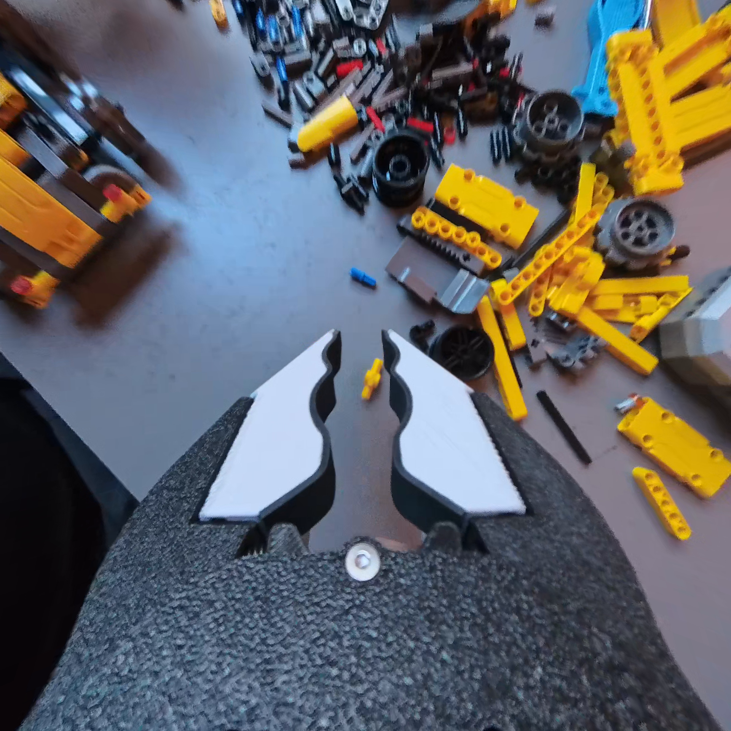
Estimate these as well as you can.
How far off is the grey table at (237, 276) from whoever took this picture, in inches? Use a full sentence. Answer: In this image, the depth of the grey table at (237, 276) is roughly 7.2 in.
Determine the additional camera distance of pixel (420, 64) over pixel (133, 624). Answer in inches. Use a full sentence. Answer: Relative to pixel (133, 624), pixel (420, 64) is further back by 5.0 in.
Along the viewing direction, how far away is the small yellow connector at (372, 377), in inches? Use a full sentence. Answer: From the viewpoint of this photo, the small yellow connector at (372, 377) is 6.8 in away.
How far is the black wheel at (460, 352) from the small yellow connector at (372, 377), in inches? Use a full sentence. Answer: The distance of the black wheel at (460, 352) from the small yellow connector at (372, 377) is about 2.0 in.
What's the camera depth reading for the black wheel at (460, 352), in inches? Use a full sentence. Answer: The depth of the black wheel at (460, 352) is 6.4 in.
